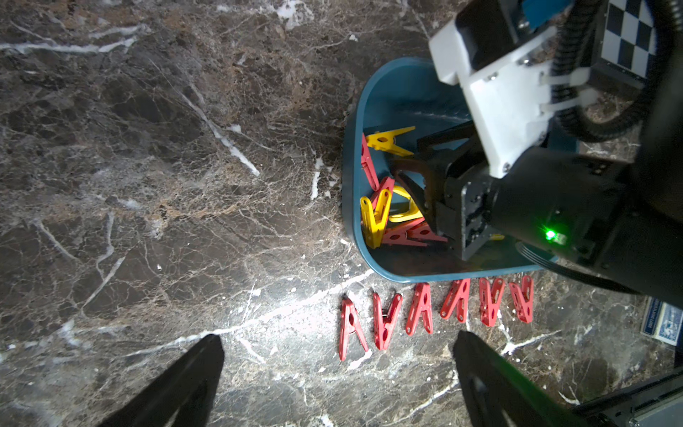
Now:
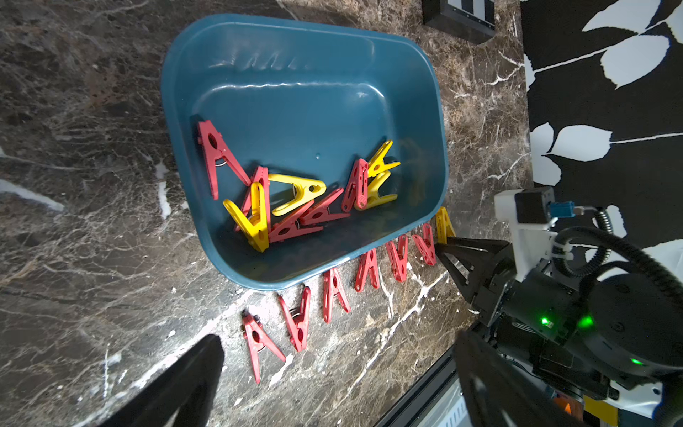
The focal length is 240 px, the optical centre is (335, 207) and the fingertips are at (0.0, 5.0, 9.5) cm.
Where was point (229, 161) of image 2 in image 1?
[368, 167]
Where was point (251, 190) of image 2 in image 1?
[379, 194]
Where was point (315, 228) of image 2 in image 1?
[419, 243]
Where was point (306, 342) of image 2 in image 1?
[387, 344]
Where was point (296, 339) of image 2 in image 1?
[380, 338]
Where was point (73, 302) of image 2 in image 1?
[246, 241]
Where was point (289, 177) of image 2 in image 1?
[408, 192]
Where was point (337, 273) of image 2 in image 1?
[429, 292]
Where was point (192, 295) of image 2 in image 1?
[313, 265]
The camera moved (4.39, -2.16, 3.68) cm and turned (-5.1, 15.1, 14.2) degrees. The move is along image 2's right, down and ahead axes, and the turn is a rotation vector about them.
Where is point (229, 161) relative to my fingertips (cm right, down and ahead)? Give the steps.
Match in image 1: (368, 167)
Lens distortion: small
With the camera's turn undone = (368, 167) rotated by (5.1, -15.1, -14.2) degrees = (291, 145)
Shift in x = 291 - 229 = 62 px
Pixels from centre = 291 - 335 = -44 px
Depth = (focal length * move right - pixels from centre * move ahead) / shift = (240 * 4.39 - (-44) * 3.68) / 62 = (1053.6 - (-161.92)) / 62 = 1215.52 / 62 = 19.6 cm
Right of the camera: about -8.6 cm
Down from the camera: about -3.5 cm
Offset = (right, down, depth) - fingertips = (-8.6, -3.5, 19.6) - (0.0, 5.0, 9.5) = (-8.6, -8.5, 10.1) cm
Between the fingers? no
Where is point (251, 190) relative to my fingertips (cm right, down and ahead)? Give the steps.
Match in image 1: (379, 194)
Lens distortion: small
With the camera's turn undone = (379, 194) rotated by (5.1, -15.1, -14.2) degrees = (309, 170)
Shift in x = 309 - 251 = 58 px
Pixels from centre = 309 - 335 = -26 px
Depth = (focal length * move right - pixels from centre * move ahead) / shift = (240 * 4.39 - (-26) * 3.68) / 58 = (1053.6 - (-95.68)) / 58 = 1149.28 / 58 = 19.8 cm
Right of the camera = (x - centre x) * depth / focal length = (251 - 335) * 19.8 / 240 = -6.9 cm
Down from the camera = (y - centre y) * depth / focal length = (190 - 207) * 19.8 / 240 = -1.4 cm
Offset = (right, down, depth) - fingertips = (-6.9, -1.4, 19.8) - (0.0, 5.0, 9.5) = (-6.9, -6.4, 10.3) cm
Between the fingers? no
